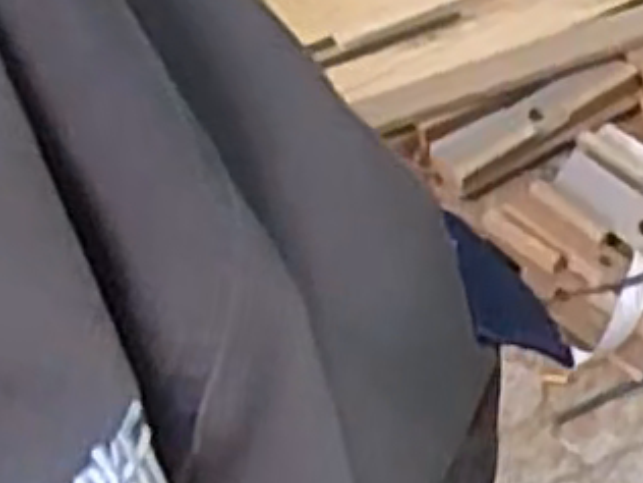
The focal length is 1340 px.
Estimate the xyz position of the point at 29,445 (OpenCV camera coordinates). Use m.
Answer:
(-0.042, 0.029, 0.199)

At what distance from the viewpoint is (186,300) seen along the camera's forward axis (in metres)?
0.239

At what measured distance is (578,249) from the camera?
1736mm

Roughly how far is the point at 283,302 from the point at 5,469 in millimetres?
70

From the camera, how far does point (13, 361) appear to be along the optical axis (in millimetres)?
200

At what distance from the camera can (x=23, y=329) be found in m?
0.200

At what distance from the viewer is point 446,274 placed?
0.352 metres

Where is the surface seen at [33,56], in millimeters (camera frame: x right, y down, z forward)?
(-42, -27, 205)

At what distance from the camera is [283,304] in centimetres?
25.3

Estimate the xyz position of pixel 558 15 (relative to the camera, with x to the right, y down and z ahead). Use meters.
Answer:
(0.349, -0.335, 1.955)

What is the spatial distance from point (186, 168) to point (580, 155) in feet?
5.345

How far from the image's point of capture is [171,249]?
0.768 feet

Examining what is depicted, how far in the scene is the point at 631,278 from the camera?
1.666m

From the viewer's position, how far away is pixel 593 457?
1601 mm
